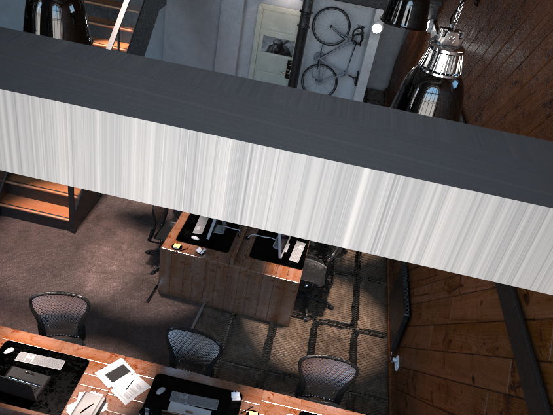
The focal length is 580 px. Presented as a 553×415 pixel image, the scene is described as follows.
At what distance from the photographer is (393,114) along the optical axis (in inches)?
16.5

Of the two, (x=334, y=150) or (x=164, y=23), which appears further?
(x=164, y=23)

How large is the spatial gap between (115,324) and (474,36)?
5362 mm

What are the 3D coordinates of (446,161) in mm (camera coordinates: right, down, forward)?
(107, -29, 370)

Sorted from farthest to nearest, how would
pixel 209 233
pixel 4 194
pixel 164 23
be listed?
pixel 164 23 → pixel 4 194 → pixel 209 233

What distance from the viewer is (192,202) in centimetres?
38

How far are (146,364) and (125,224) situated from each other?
337 centimetres

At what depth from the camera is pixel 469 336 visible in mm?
4608

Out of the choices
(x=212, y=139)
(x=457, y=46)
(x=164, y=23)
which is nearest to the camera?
(x=212, y=139)

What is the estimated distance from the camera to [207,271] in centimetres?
710

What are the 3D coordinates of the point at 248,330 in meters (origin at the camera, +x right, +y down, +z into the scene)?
(-0.35, 1.52, 7.16)

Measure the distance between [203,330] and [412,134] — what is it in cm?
688

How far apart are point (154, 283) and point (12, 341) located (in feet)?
7.59

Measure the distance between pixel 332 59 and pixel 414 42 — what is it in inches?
66.0

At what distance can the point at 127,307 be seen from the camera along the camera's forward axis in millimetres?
7122

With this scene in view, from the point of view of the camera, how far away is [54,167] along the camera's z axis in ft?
1.24

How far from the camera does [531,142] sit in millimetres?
417

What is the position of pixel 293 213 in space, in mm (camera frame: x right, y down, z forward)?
(11, 4, 369)

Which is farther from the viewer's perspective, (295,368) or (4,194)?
(4,194)

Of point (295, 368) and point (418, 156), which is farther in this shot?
point (295, 368)

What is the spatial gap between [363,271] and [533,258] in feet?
27.2

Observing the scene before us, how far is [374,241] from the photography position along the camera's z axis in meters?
0.37

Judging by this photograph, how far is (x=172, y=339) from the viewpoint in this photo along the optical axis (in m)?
5.64
